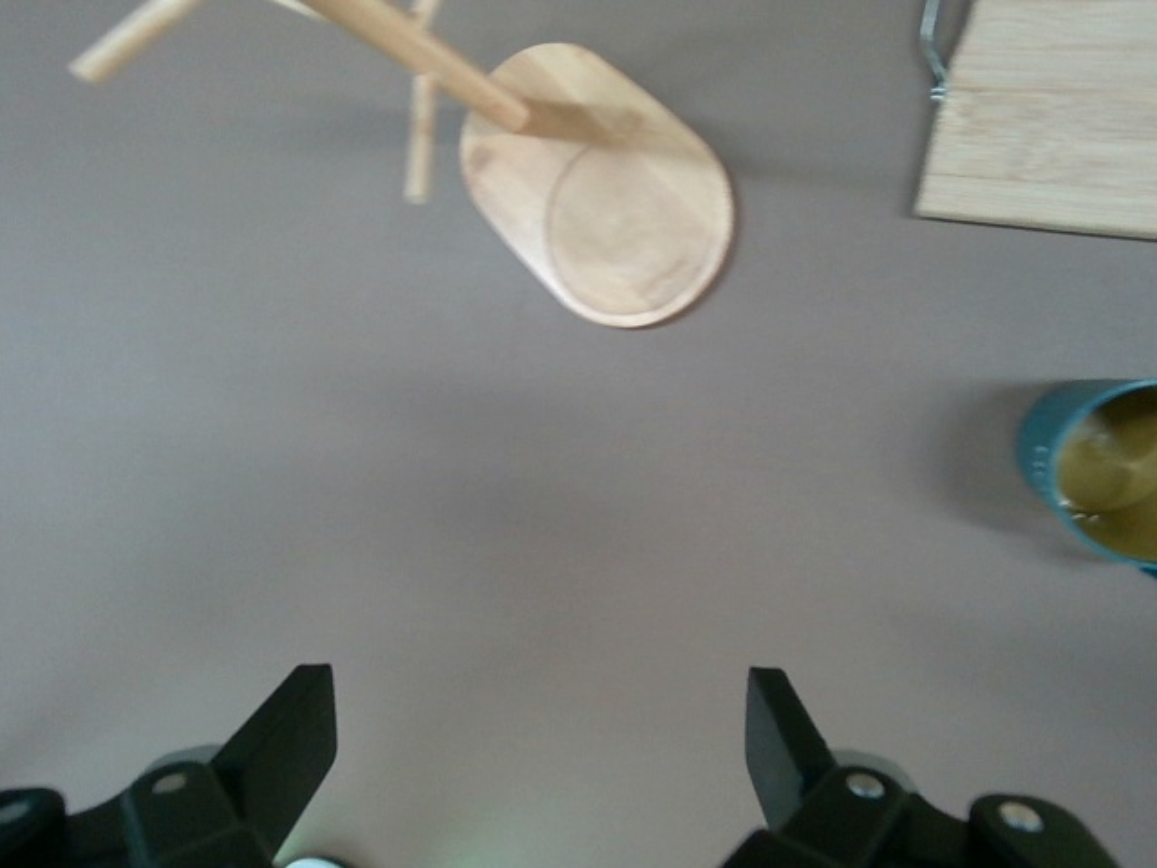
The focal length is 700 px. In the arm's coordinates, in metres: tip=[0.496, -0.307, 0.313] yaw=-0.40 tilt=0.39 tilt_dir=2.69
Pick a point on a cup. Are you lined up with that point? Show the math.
Cup: at (1087, 443)
Going straight down, the gripper lands at: (754, 501)
Gap right in the picture ≈ 0.183 m
Gap up in the picture ≈ 0.039 m
Picture right, in the arm's axes = (cos(yaw), sin(yaw)) = (cos(-0.40), sin(-0.40)) = (0.921, -0.389)
Picture up, in the arm's axes = (-sin(yaw), cos(yaw)) = (0.389, 0.921)
Move = gap right × picture right + gap up × picture up = 0.183 × (0.921, -0.389) + 0.039 × (0.389, 0.921) = (0.184, -0.035) m
Target = tip + move = (0.496, -0.307) + (0.184, -0.035) = (0.680, -0.342) m
Distance to move = √(0.184² + (-0.035)²) = 0.187 m
Lined up (within 0.02 m)? 0.187 ≥ 0.02, so no
